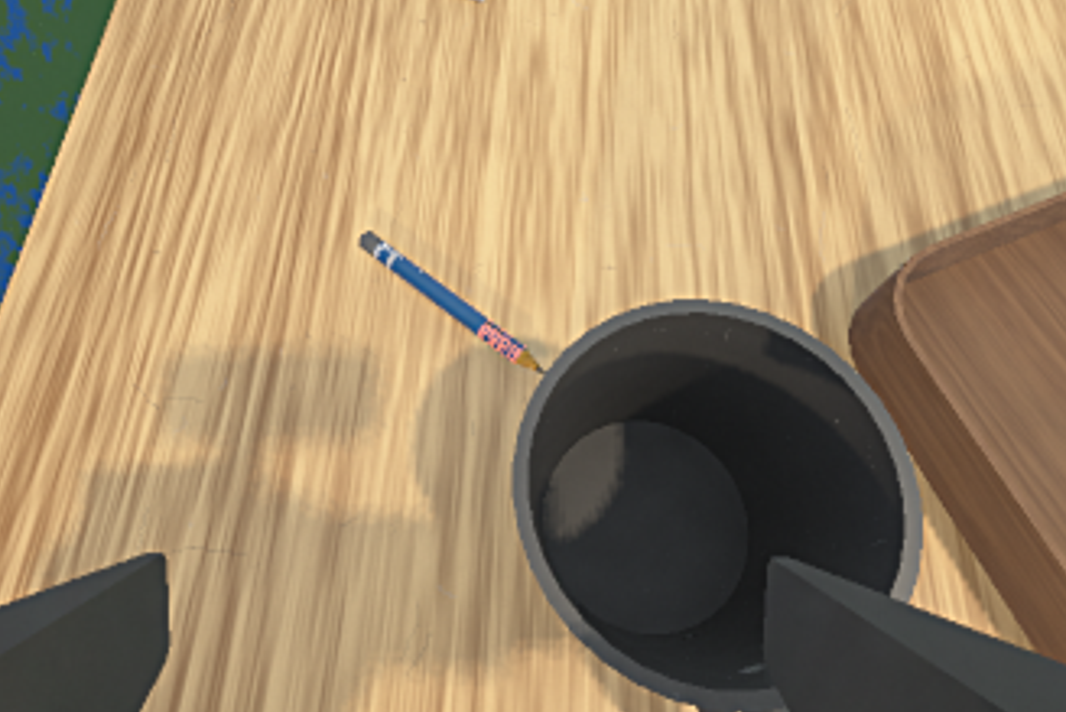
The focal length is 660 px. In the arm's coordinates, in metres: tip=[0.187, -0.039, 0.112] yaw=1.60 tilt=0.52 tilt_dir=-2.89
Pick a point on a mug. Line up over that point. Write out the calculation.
Mug: at (706, 521)
Where the gripper would land: (519, 586)
Gap right in the image ≈ 0.064 m
Gap up in the image ≈ 0.021 m
Image right, in the arm's axes = (cos(yaw), sin(yaw)) = (cos(1.60), sin(1.60)) = (-0.029, 1.000)
Image up, in the arm's axes = (-sin(yaw), cos(yaw)) = (-1.000, -0.029)
Move = gap right × image right + gap up × image up = 0.064 × (-0.029, 1.000) + 0.021 × (-1.000, -0.029) = (-0.023, 0.063) m
Target = tip + move = (0.187, -0.039) + (-0.023, 0.063) = (0.164, 0.024) m
Length of the move = √((-0.023)² + 0.063²) = 0.067 m
Lined up before the move (within 0.02 m)? 0.067 ≥ 0.02, so no
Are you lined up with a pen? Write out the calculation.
Pen: at (446, 300)
Where the gripper would land: (519, 586)
Gap right in the image ≈ -0.026 m
Gap up in the image ≈ 0.103 m
Image right, in the arm's axes = (cos(yaw), sin(yaw)) = (cos(1.60), sin(1.60)) = (-0.029, 1.000)
Image up, in the arm's axes = (-sin(yaw), cos(yaw)) = (-1.000, -0.029)
Move = gap right × image right + gap up × image up = -0.026 × (-0.029, 1.000) + 0.103 × (-1.000, -0.029) = (-0.102, -0.029) m
Target = tip + move = (0.187, -0.039) + (-0.102, -0.029) = (0.085, -0.068) m
Length of the move = √((-0.102)² + (-0.029)²) = 0.106 m
Lined up (within 0.02 m)? 0.106 ≥ 0.02, so no
